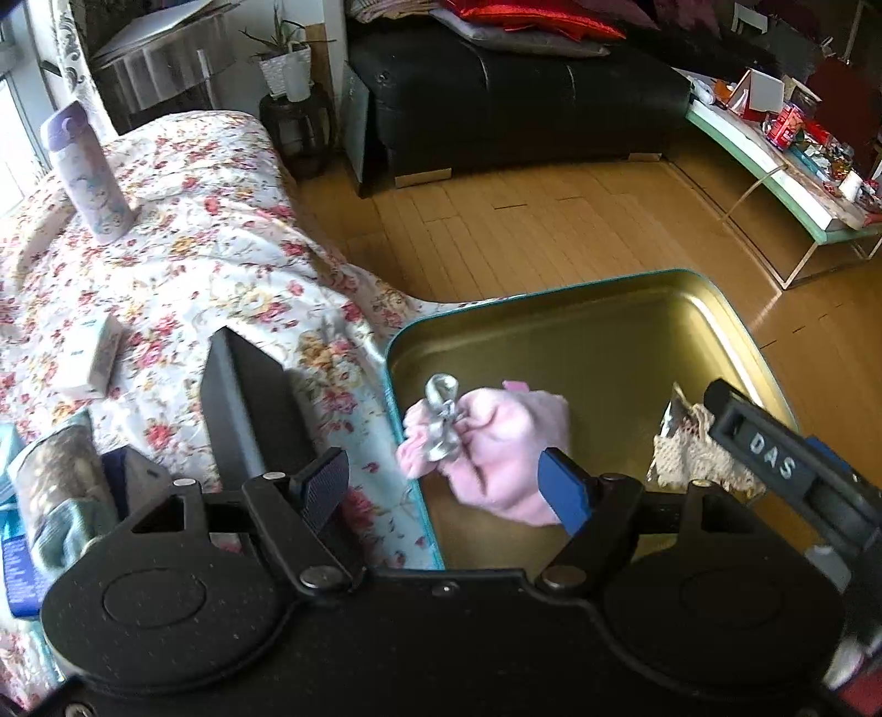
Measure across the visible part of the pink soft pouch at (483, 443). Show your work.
Real size ≈ 6.6 cm
Edges: (475, 508), (491, 388)
Size in the image = √((491 − 475)² + (508 − 388)²) = 121 px
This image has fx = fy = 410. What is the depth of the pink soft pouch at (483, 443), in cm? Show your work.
Depth = focal length × real size ÷ size in the image = 410 × 6.6 ÷ 121 = 22.4 cm
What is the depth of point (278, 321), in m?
0.28
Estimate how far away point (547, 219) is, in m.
0.93
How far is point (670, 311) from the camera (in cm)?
31.6
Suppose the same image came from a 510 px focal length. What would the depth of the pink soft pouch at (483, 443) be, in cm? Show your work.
Depth = focal length × real size ÷ size in the image = 510 × 6.6 ÷ 121 = 27.8 cm
